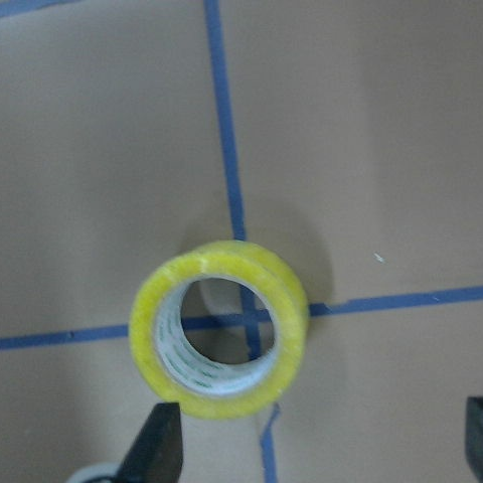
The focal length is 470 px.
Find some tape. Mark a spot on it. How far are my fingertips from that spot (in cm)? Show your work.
Where the fingertips would meet: pixel (320, 410), depth ≈ 16.0 cm
Tape: pixel (210, 389), depth ≈ 30.7 cm
Ahead = object depth - fingertip depth = 30.7 - 16.0 = 14.7 cm
Right of the fingertips ≈ -6.1 cm
Down from the fingertips ≈ 4.0 cm
Total distance = sqrt(ahead^2 + right^2 + down^2) = sqrt(14.7^2 + (-6.1)^2 + 4.0^2) = 16.4 cm
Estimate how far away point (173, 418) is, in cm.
13.6
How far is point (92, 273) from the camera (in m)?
0.344
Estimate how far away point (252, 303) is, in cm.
33.8
